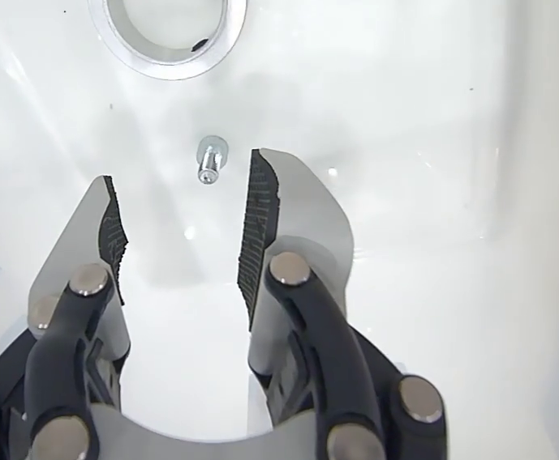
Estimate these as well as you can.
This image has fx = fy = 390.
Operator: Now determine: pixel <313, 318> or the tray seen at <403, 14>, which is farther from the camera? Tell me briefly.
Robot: The tray seen at <403, 14>, by depth.
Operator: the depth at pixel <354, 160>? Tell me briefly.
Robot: About 16.1 centimeters from the camera.
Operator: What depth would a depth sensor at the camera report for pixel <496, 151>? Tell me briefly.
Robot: 16.0 centimeters.
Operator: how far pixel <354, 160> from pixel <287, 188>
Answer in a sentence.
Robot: It's about 6.4 centimeters.
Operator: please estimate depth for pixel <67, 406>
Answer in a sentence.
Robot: It's 6.1 centimeters away.
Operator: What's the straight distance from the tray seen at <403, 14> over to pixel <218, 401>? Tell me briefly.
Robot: ~26.6 centimeters
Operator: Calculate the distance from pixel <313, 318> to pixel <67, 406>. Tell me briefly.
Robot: Around 4.6 centimeters, point to point.
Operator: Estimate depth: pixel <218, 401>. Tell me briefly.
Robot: 28.8 centimeters.
